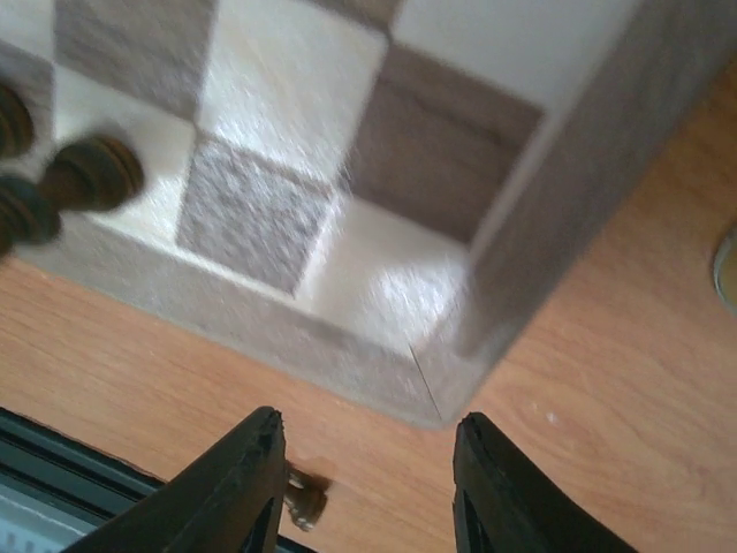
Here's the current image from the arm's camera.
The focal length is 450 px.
7 centimeters forward along the gripper axis — would that still leave it short of the pawn near <16, 114>? Answer: No
lateral/vertical alignment correction for the pawn near <16, 114>
(Unit: centimetres) Answer: Left: 7.6 centimeters, then up: 5.9 centimeters
